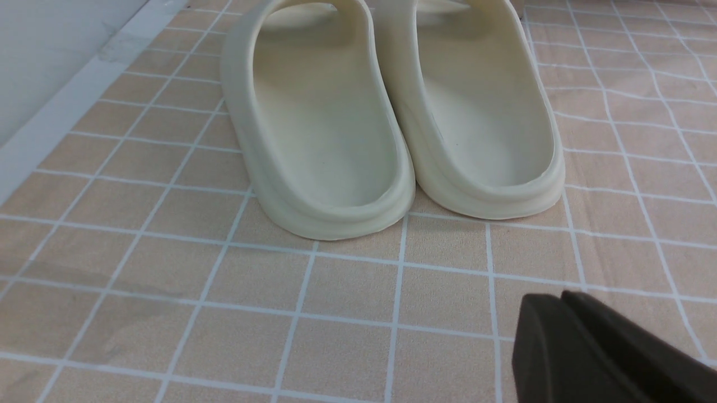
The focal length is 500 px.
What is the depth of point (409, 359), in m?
0.23
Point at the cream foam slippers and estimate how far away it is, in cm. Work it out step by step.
Position in the image: (388, 114)
Edge pixels: (238, 138), (387, 97)
Span in pixels = √((387 - 238)² + (138 - 97)²) = 155 px
Real span ≈ 9.5 cm
Depth = focal length × real span / span in pixels = 500 × 9.5 / 155 = 30.6 cm
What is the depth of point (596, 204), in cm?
31.1
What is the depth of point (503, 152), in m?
0.32
